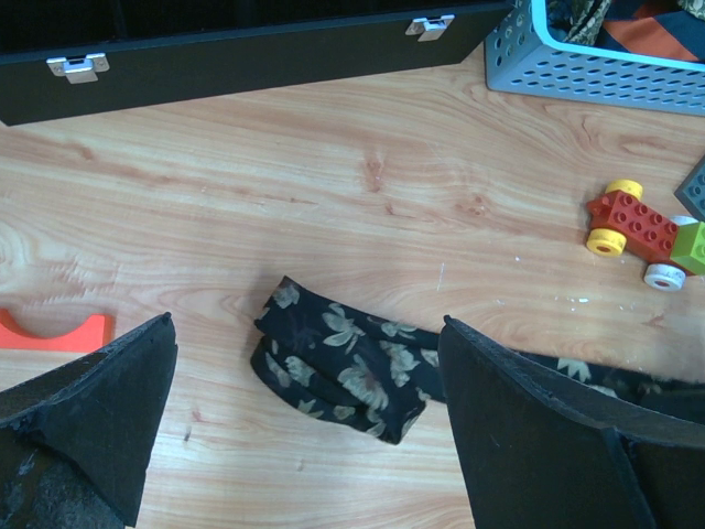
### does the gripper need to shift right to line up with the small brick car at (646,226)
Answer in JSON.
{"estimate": true}

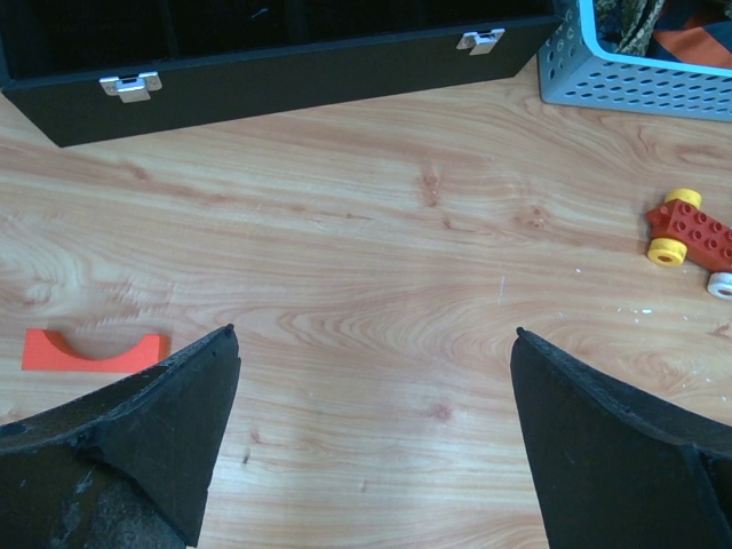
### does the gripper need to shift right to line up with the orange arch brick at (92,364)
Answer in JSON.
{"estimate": false}

